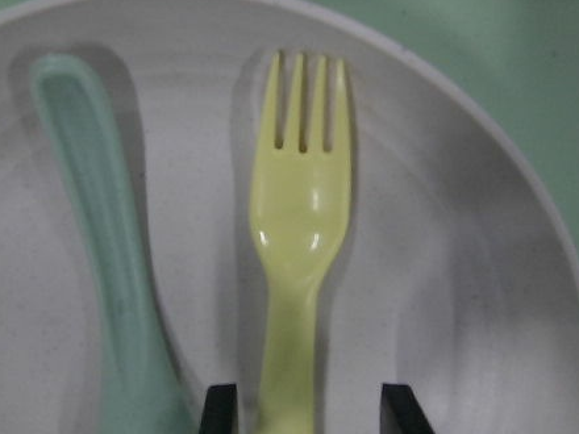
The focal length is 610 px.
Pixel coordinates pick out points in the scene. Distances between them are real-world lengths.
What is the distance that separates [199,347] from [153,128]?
0.196 feet

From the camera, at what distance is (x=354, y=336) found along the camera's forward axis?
16.6cm

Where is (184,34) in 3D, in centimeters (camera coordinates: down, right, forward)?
(-4.2, -2.4, 13.8)

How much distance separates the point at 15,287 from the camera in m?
0.158

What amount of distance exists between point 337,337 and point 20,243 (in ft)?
0.286

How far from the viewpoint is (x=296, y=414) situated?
153mm

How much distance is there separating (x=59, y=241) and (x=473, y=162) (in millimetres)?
106

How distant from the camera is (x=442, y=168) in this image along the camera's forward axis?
0.153 metres

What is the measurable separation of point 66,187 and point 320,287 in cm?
7.0

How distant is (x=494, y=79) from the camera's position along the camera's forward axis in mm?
157

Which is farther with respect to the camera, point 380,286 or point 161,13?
point 380,286

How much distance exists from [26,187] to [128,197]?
0.089ft

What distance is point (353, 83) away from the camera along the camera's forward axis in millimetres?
145

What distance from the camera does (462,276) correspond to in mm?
163

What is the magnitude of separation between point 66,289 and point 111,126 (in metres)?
0.046

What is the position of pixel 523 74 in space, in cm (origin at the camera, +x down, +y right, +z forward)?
(-3.6, 5.9, 15.7)

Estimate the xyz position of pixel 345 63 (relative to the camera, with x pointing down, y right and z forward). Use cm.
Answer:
(-3.6, 1.3, 14.2)

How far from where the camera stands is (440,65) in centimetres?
15.6

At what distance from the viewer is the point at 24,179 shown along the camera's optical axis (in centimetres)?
15.2

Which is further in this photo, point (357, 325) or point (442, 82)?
point (357, 325)

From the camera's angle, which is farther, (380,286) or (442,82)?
(380,286)
